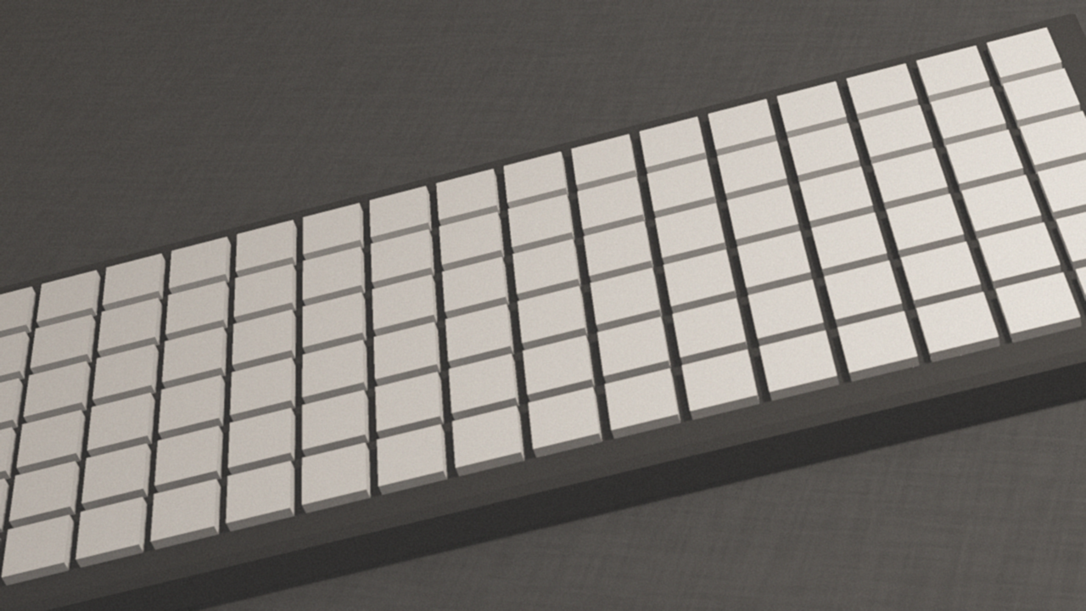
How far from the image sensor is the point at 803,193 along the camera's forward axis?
0.60 metres

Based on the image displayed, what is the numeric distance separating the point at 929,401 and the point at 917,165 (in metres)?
0.08

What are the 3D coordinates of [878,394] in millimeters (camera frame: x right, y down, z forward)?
(77, 20, 541)

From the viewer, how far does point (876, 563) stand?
522 millimetres

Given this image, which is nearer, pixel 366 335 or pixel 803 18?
pixel 366 335

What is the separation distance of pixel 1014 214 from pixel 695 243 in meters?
0.08

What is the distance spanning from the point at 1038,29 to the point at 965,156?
57 millimetres

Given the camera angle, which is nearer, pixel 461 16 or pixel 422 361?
pixel 422 361

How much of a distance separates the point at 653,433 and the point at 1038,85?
0.472ft

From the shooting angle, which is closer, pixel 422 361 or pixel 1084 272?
pixel 1084 272

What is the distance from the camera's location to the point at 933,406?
540 millimetres

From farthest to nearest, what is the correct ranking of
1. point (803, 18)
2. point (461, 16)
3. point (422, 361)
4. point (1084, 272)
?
point (461, 16) > point (803, 18) > point (422, 361) > point (1084, 272)

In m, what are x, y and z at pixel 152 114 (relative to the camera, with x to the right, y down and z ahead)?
(-0.122, -0.060, 0.732)

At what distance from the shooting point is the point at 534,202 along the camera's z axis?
62.5 cm

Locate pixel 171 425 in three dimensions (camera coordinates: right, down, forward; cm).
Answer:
(-9.4, 3.0, 59.2)

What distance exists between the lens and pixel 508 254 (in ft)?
2.01

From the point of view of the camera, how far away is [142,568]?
1.839 ft

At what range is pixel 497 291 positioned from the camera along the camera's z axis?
1.962ft

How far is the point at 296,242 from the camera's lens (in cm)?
64.0

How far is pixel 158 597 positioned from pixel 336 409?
63 millimetres

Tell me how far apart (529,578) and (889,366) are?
0.10 metres

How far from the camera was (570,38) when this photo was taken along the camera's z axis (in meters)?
0.70

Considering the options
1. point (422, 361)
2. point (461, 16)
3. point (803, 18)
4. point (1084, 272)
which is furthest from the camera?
point (461, 16)
